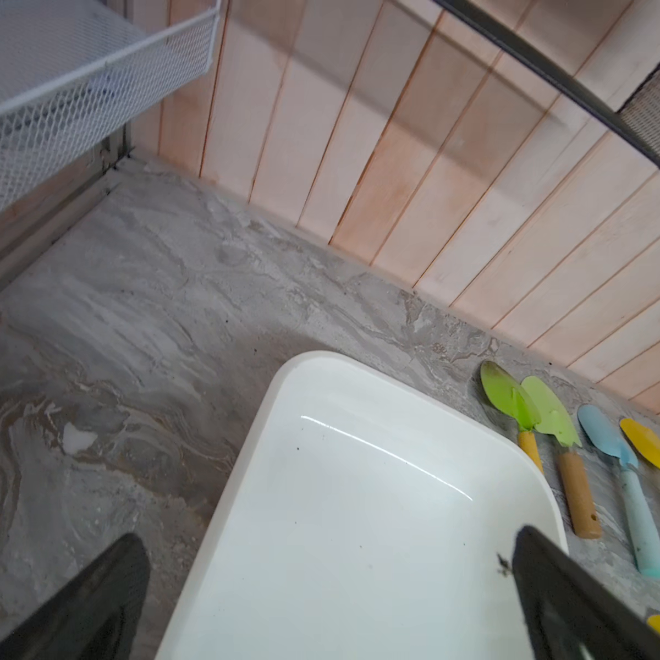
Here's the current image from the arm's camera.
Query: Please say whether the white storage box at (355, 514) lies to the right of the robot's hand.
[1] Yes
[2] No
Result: 1
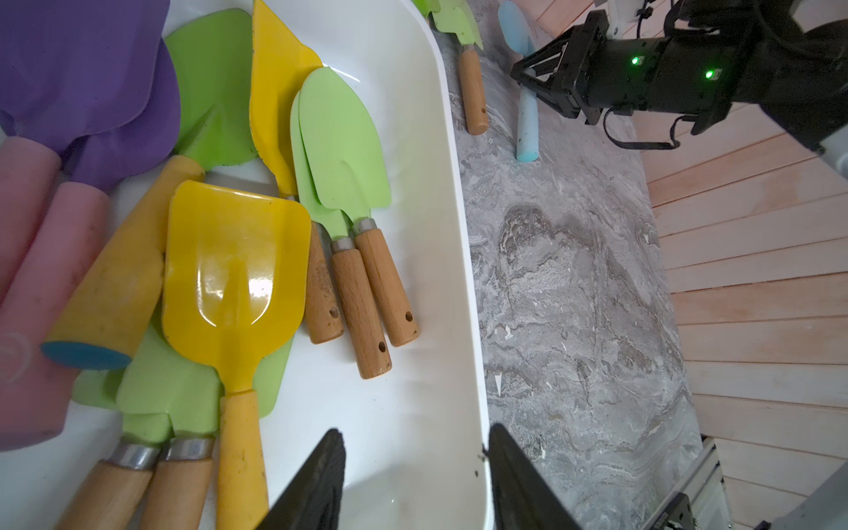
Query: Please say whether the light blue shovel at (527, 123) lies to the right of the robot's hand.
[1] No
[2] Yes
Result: 2
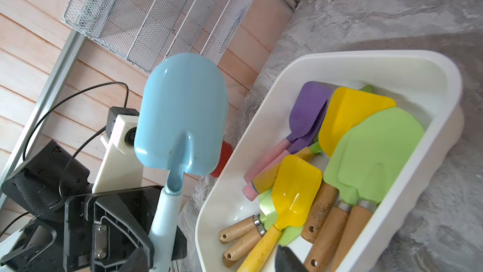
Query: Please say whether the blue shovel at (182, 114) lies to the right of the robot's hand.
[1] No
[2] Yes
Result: 1
